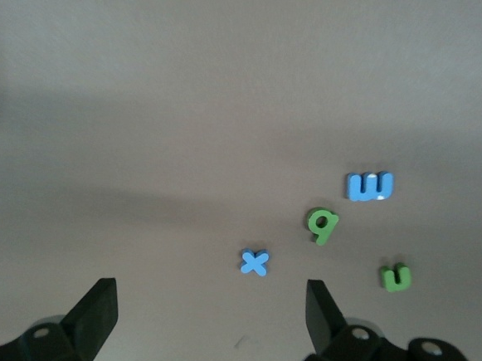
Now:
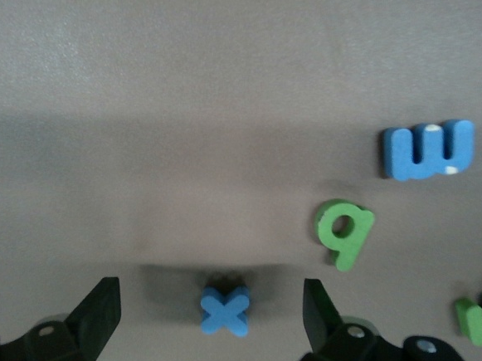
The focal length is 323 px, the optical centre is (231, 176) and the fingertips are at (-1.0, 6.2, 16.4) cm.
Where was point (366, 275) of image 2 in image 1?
[332, 249]
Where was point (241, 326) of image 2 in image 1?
[263, 270]
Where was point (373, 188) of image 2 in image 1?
[339, 203]
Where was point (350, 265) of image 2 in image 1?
[324, 243]
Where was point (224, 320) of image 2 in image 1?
[254, 266]
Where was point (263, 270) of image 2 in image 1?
[276, 241]
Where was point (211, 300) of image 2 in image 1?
[248, 255]
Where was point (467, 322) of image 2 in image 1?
[385, 278]
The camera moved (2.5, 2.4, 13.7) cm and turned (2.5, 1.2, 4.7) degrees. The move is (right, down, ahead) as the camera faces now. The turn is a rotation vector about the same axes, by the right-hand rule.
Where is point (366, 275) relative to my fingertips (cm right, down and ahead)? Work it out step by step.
Match in image 1: (332, 249)
Lens distortion: small
Without the rotation = (332, 249) rotated by (-2.5, -1.2, -4.7) degrees = (332, 255)
Disparity in x = 332 - 366 = -34 px
Pixels from centre = 332 - 231 = 101 px
Depth = (focal length * move right - pixels from centre * move ahead) / disparity = (323 * 2.5 - 101 * 13.7) / (-34) = (807.5 - 1383.7) / (-34) = -576.2 / (-34) = 16.9 cm
Right of the camera = (x - centre x) * depth / focal length = (366 - 231) * 16.9 / 323 = 7.1 cm
Down from the camera = (y - centre y) * depth / focal length = (275 - 176) * 16.9 / 323 = 5.2 cm
Offset = (right, down, depth) - fingertips = (7.1, 5.2, 16.9) - (-1.0, 6.2, 16.4) = (8.1, -1.0, 0.5) cm
Between the fingers? no
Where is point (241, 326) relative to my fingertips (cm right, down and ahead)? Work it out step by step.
Match in image 1: (263, 270)
Lens distortion: small
Without the rotation = (263, 270) rotated by (-2.5, -1.2, -4.7) degrees = (265, 283)
Disparity in y = 283 - 326 = -43 px
Pixels from centre = 283 - 176 = 107 px
Depth = (focal length * move down - pixels from centre * move ahead) / disparity = (323 * 2.4 - 107 * 13.7) / (-43) = (775.2 - 1465.9) / (-43) = -690.7 / (-43) = 16.1 cm
Right of the camera = (x - centre x) * depth / focal length = (241 - 231) * 16.1 / 323 = 0.5 cm
Down from the camera = (y - centre y) * depth / focal length = (326 - 176) * 16.1 / 323 = 7.5 cm
Offset = (right, down, depth) - fingertips = (0.5, 7.5, 16.1) - (-1.0, 6.2, 16.4) = (1.5, 1.3, -0.3) cm
Between the fingers? maybe
